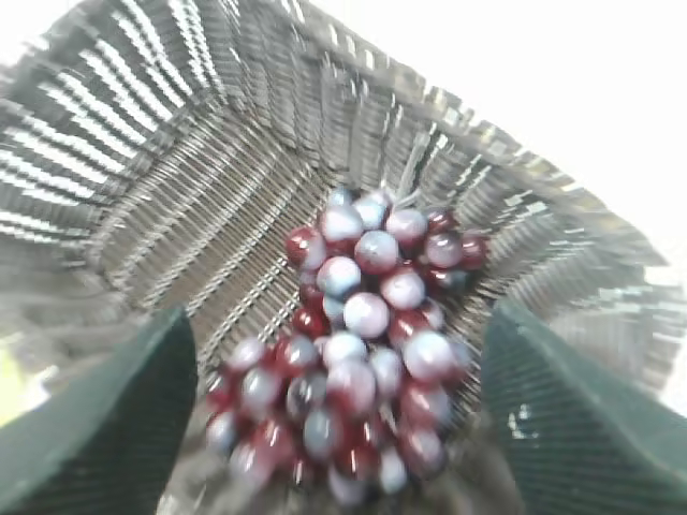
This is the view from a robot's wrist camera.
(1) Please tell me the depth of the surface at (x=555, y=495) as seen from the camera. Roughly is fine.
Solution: Approx. 9 cm
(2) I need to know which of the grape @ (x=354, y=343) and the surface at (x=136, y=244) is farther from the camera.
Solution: The surface at (x=136, y=244)
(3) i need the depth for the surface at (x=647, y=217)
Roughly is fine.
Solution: Approx. 27 cm
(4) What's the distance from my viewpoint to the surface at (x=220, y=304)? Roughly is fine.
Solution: Approx. 29 cm
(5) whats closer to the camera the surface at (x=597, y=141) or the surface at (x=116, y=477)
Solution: The surface at (x=116, y=477)
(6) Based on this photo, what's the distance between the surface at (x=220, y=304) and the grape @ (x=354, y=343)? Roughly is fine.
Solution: Approx. 10 cm
